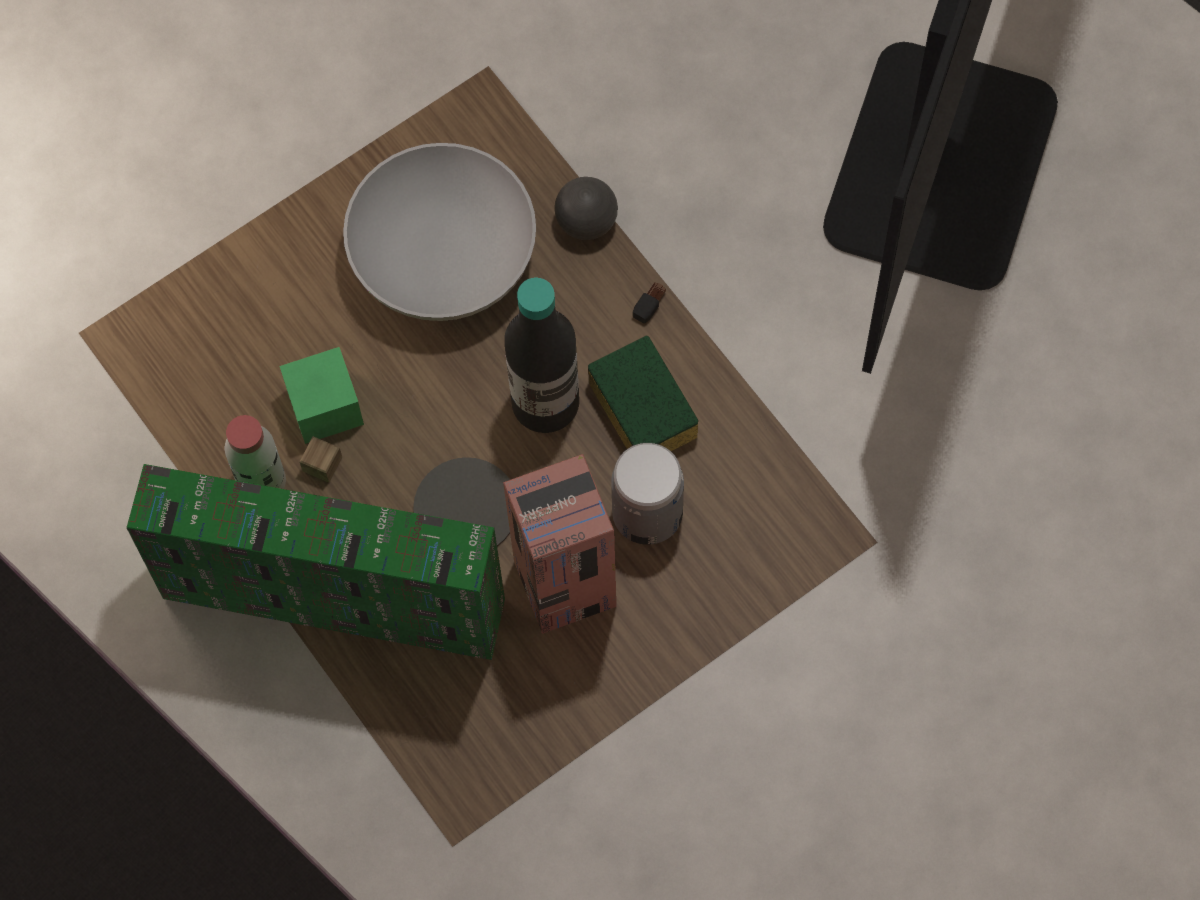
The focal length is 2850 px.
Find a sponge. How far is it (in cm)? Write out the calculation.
Position in the image: (642, 397)
Edges: (614, 351), (671, 450)
Size in the image = sqrt((671 - 614)^2 + (450 - 351)^2) = 114 px
Physical size ≈ 10.0 cm
Depth = focal length * physical size / size in the image = 2850 * 10.0 / 114 = 250.0 cm
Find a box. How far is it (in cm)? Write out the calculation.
Position in the image: (319, 561)
Edges: (127, 526), (504, 595)
Size in the image = sqrt((504 - 127)^2 + (595 - 526)^2) = 383 px
Physical size ≈ 31.9 cm
Depth = focal length * physical size / size in the image = 2850 * 31.9 / 383 = 237.4 cm
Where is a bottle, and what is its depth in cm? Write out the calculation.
Position in the image: (253, 453)
Edges: (229, 462), (275, 447)
Size in the image = sqrt((275 - 229)^2 + (462 - 447)^2) = 48 px
Physical size ≈ 4.0 cm
Depth = focal length * physical size / size in the image = 2850 * 4.0 / 48 = 237.5 cm
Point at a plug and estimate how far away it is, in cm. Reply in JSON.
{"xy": [648, 303], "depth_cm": 252.7}
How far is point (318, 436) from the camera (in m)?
2.495
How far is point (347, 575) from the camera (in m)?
2.280
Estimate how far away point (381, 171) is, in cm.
253.9
